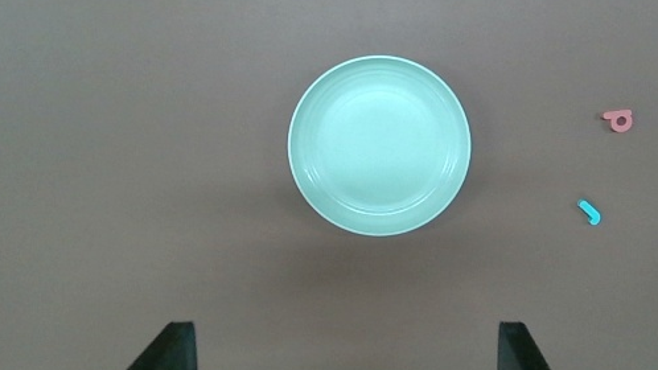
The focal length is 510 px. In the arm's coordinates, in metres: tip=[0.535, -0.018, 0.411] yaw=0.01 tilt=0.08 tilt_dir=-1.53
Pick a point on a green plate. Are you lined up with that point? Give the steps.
Green plate: pixel (378, 132)
Going straight down, the gripper lands at: (370, 132)
Offset right in the image ≈ 0.009 m
Offset up in the image ≈ 0.000 m
Image right, in the arm's axes = (cos(yaw), sin(yaw)) = (cos(0.01), sin(0.01)) = (1.000, 0.010)
Image up, in the arm's axes = (-sin(yaw), cos(yaw)) = (-0.010, 1.000)
Move = offset right × image right + offset up × image up = 0.009 × (1.000, 0.010) + 0.000 × (-0.010, 1.000) = (0.009, 0.000) m
Target = tip + move = (0.535, -0.018) + (0.009, 0.000) = (0.544, -0.018) m
Length of the move = √(0.009² + 0.000²) = 0.009 m
Lined up (within 0.02 m)? 0.009 < 0.02, so yes
